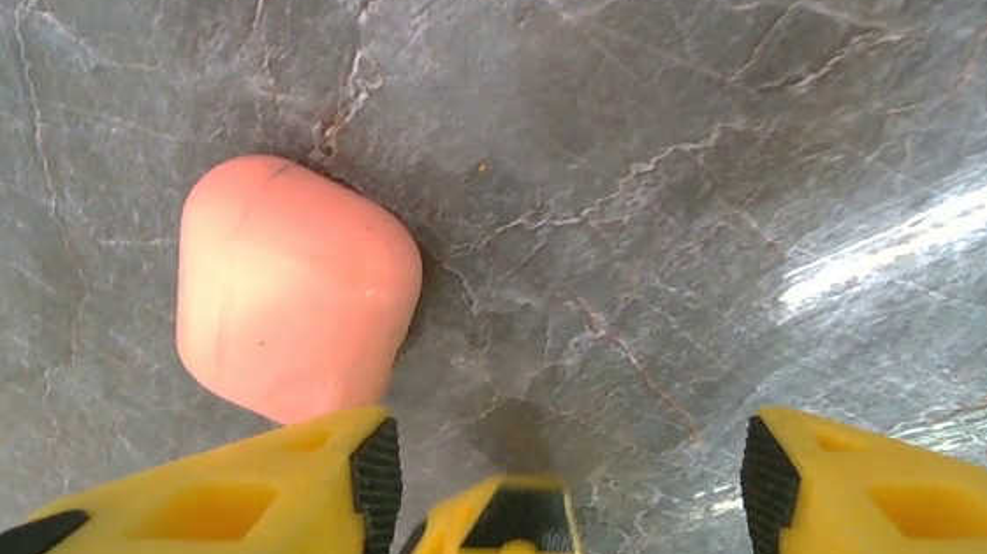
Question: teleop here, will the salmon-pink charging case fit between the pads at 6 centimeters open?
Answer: Yep.

